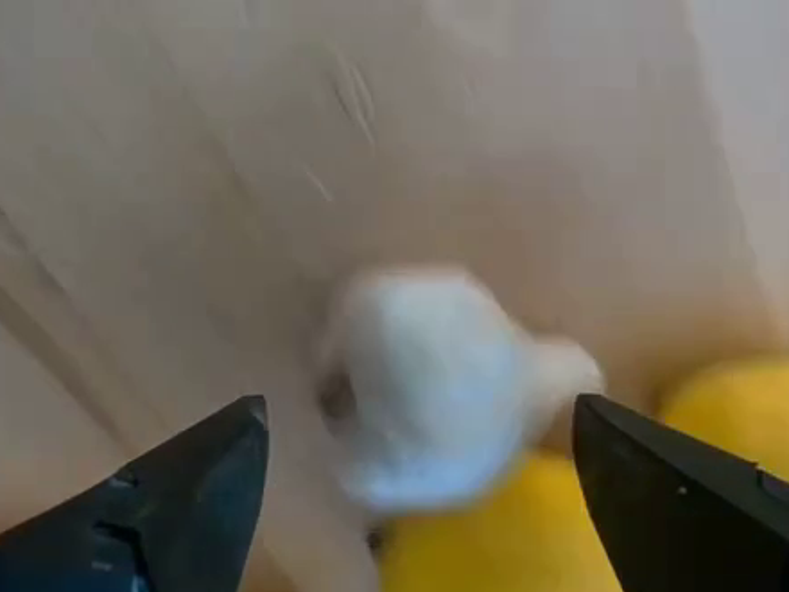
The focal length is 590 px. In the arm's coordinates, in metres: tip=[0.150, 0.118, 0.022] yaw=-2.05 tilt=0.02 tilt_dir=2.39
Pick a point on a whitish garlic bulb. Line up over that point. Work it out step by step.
Whitish garlic bulb: pixel (431, 388)
Going straight down, the gripper lands at: (434, 419)
Offset right in the picture ≈ -0.002 m
Offset up in the picture ≈ 0.010 m
Picture right, in the arm's axes = (cos(yaw), sin(yaw)) = (cos(-2.05), sin(-2.05)) = (-0.461, -0.887)
Picture up, in the arm's axes = (-sin(yaw), cos(yaw)) = (0.887, -0.461)
Move = offset right * picture right + offset up * picture up = -0.002 * (-0.461, -0.887) + 0.010 * (0.887, -0.461) = (0.010, -0.003) m
New position = tip + move = (0.150, 0.118) + (0.010, -0.003) = (0.160, 0.115) m
Distance to move = sqrt(0.010^2 + (-0.003)^2) = 0.010 m
Already lined up (within 0.02 m)? 0.010 < 0.02, so yes
